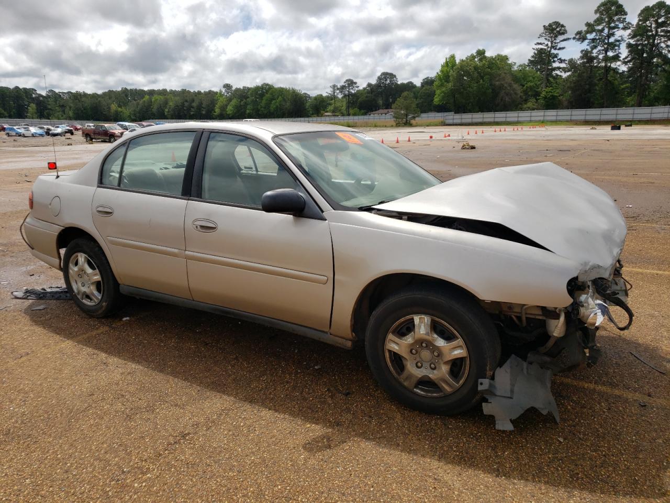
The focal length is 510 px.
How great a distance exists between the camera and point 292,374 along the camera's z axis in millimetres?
3479

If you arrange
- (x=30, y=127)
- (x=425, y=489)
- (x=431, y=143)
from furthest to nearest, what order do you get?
1. (x=30, y=127)
2. (x=431, y=143)
3. (x=425, y=489)

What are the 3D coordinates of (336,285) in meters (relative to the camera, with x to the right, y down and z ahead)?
(0.01, 0.21, 3.07)

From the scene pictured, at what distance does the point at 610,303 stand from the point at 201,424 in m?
2.57

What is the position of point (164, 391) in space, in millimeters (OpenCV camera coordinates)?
(-1098, 902, 3289)

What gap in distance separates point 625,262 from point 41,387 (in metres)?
5.78

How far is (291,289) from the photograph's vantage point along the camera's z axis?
323 cm

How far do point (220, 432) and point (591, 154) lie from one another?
20.0 meters

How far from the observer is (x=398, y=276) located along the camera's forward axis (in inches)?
118

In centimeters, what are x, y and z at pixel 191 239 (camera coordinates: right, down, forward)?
(-101, -8, 361)

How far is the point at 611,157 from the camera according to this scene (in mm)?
18031

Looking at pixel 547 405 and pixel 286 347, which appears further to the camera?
pixel 286 347

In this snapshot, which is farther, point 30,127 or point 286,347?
point 30,127

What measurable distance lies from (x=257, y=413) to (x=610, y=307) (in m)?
3.29

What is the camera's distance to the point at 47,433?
2.86 metres

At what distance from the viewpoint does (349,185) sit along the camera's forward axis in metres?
3.46

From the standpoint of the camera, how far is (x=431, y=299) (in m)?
2.74

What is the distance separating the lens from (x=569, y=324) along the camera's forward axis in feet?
8.88

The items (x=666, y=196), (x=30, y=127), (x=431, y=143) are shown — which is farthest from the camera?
(x=30, y=127)

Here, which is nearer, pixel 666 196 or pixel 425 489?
pixel 425 489

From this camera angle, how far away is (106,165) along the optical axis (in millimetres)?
4332

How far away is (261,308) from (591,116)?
7231 cm

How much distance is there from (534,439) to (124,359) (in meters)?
2.81
